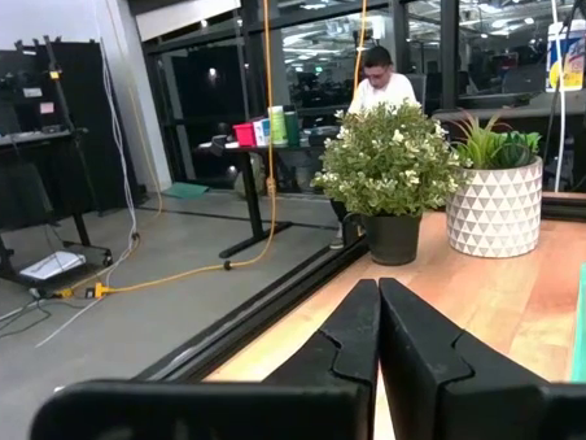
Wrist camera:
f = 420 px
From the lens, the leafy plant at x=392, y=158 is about fifty centimetres away.
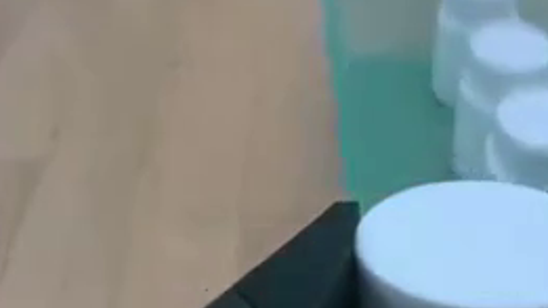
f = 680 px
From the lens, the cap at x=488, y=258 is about eight centimetres away.
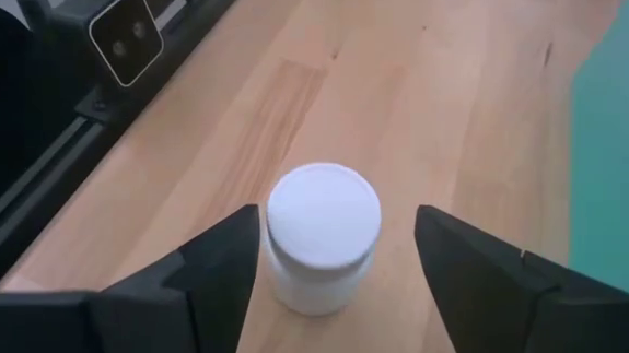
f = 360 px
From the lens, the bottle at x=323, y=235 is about ten centimetres away.
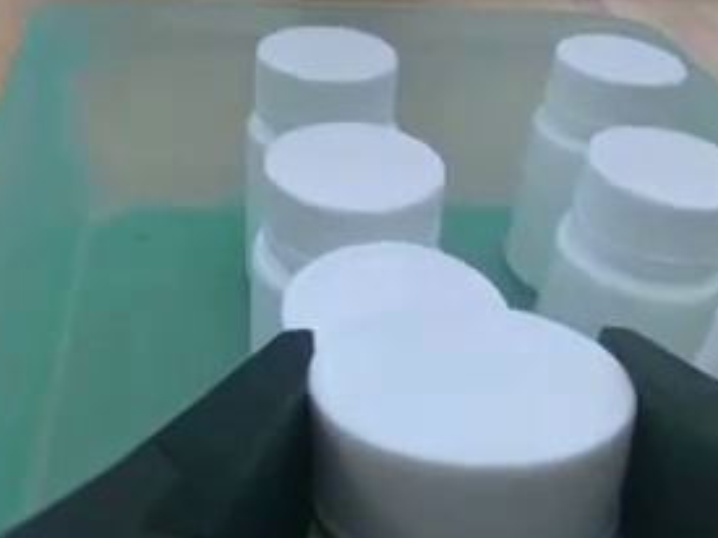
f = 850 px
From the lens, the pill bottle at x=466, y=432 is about eight centimetres away.
